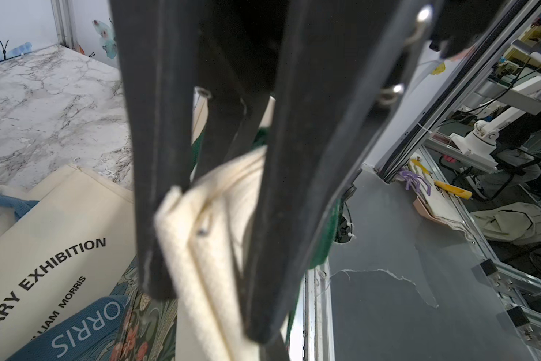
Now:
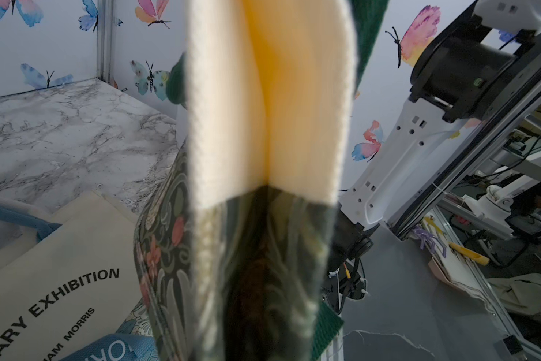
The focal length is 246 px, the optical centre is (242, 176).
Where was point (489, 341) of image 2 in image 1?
[468, 266]
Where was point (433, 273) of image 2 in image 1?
[417, 211]
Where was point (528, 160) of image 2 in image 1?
[515, 90]
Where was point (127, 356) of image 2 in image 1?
[122, 314]
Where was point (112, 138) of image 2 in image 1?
[84, 109]
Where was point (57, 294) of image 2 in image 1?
[45, 267]
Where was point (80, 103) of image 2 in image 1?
[43, 73]
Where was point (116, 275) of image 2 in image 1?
[103, 244]
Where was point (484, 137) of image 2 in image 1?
[469, 69]
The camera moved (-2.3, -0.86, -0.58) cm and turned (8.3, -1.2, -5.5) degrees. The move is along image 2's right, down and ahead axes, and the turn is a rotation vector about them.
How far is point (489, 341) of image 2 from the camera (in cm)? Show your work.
In image 1: (468, 266)
Lens distortion: small, but non-square pixels can throw off triangulation
Depth by eye ≈ 53.8 cm
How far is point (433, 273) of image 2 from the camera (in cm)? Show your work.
In image 1: (417, 211)
Lens distortion: small, but non-square pixels can throw off triangulation
Depth by eye ≈ 64.5 cm
